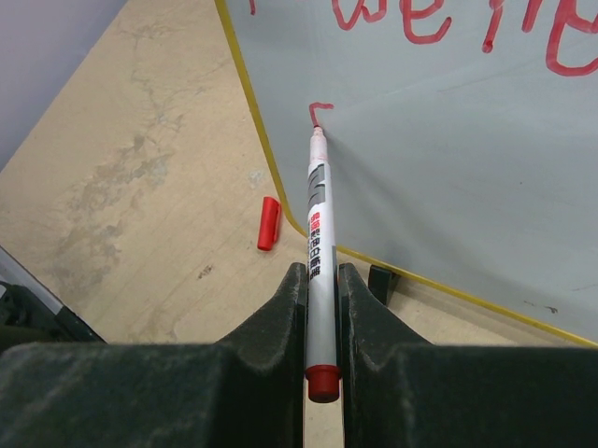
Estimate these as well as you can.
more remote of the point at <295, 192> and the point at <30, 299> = the point at <30, 299>
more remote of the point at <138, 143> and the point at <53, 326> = the point at <138, 143>
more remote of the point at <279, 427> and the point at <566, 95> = the point at <566, 95>
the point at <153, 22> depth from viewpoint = 19.7 inches
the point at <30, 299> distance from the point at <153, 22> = 13.3 inches
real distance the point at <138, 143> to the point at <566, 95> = 15.5 inches
